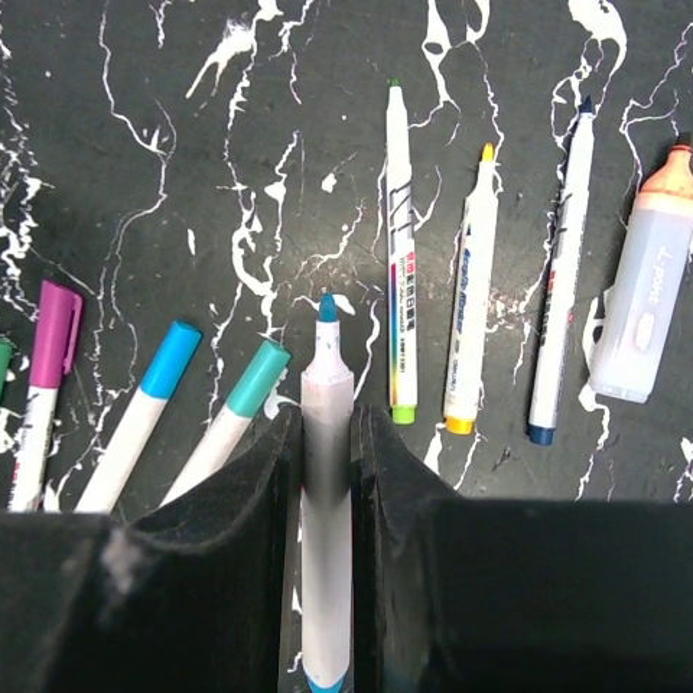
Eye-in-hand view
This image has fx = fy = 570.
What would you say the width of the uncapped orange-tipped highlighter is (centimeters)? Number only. 2.3
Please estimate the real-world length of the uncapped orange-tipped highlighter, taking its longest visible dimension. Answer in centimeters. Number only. 10.0
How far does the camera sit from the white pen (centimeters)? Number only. 14.2
